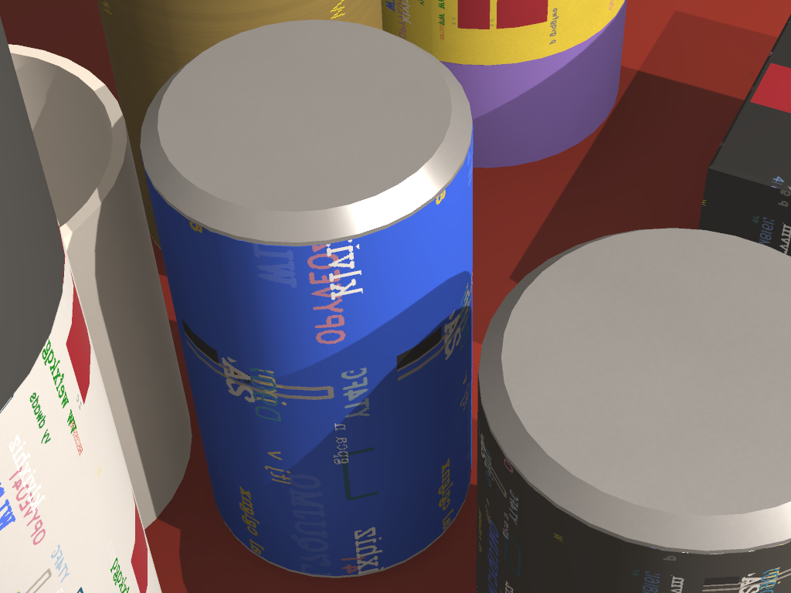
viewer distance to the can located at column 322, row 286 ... 28.6 cm
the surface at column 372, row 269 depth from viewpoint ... 28.6 cm
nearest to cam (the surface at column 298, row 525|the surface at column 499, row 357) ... The surface at column 499, row 357
